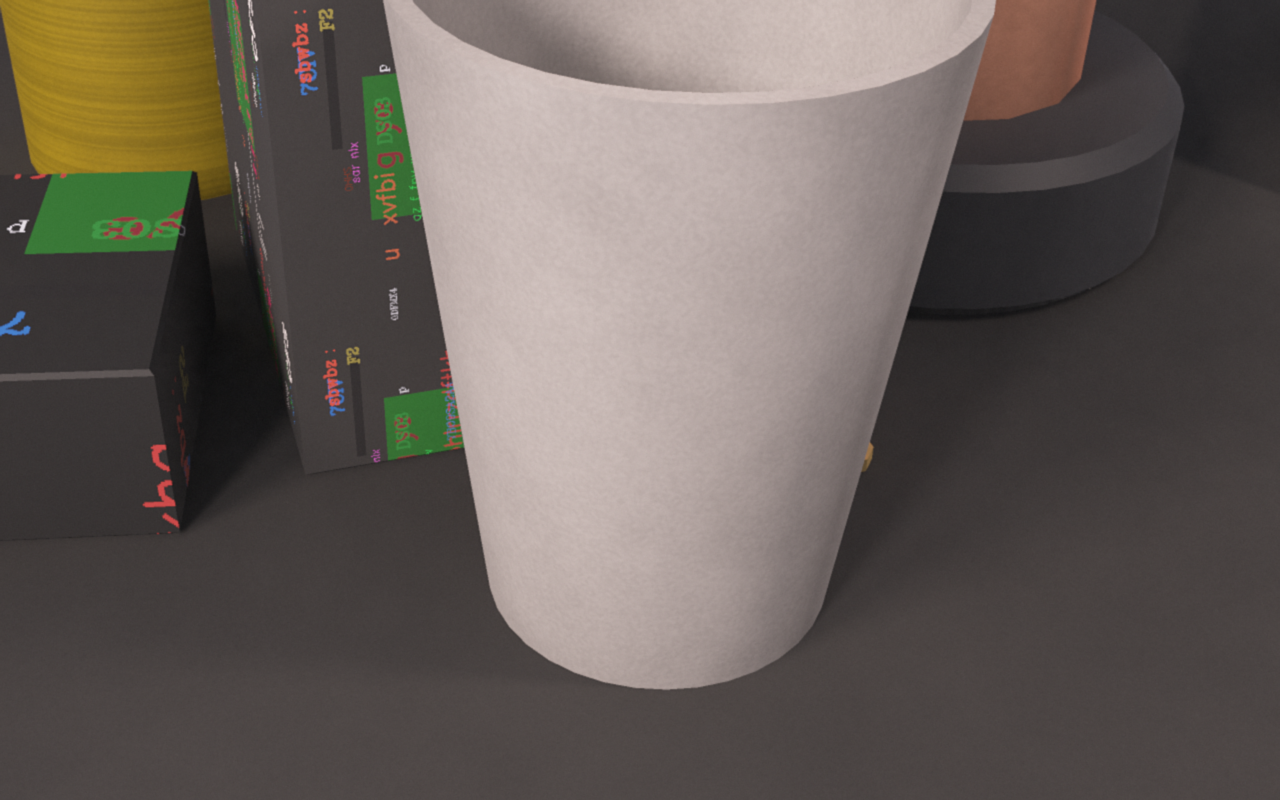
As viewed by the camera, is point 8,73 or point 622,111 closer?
point 622,111

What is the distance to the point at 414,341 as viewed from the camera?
0.295m

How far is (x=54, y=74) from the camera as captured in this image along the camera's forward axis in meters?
0.367

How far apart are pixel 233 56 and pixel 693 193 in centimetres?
13.7

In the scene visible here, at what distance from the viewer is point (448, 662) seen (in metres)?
0.268

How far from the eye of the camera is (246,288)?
355 millimetres

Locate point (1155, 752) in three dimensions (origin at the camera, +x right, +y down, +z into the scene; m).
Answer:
(0.078, 0.053, 0.257)

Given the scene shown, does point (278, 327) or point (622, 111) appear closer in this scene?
point (622, 111)

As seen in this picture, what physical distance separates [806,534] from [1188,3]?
1.018 feet

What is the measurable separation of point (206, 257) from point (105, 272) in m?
0.041

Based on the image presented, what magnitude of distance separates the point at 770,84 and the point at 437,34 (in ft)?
0.253

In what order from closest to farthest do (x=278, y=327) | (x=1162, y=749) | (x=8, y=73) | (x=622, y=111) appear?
(x=622, y=111) → (x=1162, y=749) → (x=278, y=327) → (x=8, y=73)

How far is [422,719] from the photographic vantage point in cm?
25.8

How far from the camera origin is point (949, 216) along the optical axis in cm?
33.7

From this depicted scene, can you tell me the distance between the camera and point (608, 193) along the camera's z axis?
203 mm

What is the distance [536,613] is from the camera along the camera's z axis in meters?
0.264

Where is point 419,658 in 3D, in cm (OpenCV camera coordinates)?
(-3.5, 4.1, 26.8)
